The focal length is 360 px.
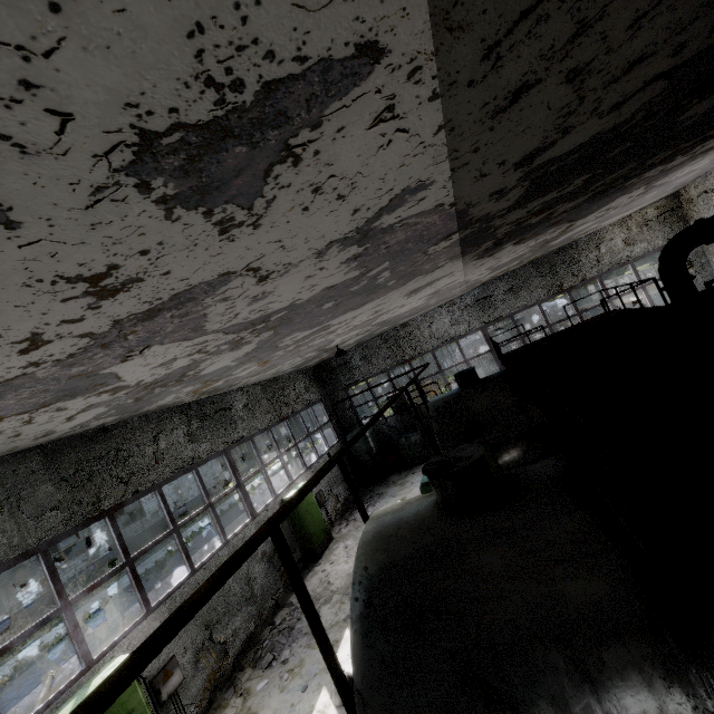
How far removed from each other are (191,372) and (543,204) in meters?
7.24

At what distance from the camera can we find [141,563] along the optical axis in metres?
23.9

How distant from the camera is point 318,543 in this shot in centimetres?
1318

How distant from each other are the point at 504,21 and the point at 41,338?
154 inches

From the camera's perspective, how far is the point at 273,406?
595 inches

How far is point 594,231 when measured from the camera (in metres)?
15.7

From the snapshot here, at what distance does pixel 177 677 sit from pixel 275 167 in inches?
408

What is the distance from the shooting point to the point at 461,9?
1.67 meters

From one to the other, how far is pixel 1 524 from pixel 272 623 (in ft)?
23.7

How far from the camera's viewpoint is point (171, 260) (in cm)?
269

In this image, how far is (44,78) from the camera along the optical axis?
1.21 m

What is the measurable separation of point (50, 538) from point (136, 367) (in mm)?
4756

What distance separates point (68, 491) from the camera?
24.3ft

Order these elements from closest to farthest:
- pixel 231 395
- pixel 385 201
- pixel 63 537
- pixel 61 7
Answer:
1. pixel 61 7
2. pixel 385 201
3. pixel 63 537
4. pixel 231 395

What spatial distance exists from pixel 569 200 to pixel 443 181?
5.00 m

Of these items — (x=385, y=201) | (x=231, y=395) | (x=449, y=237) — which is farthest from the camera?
(x=231, y=395)

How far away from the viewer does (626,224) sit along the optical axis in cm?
1535

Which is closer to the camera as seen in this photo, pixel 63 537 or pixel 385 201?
pixel 385 201

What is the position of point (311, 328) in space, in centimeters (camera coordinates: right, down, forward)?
(-103, -65, 816)

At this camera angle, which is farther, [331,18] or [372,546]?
[372,546]

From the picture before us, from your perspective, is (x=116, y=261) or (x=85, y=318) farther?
(x=85, y=318)

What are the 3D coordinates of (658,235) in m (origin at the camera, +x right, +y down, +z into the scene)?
(12.73, -5.10, 15.05)

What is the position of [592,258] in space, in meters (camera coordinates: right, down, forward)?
(10.47, -4.38, 15.84)
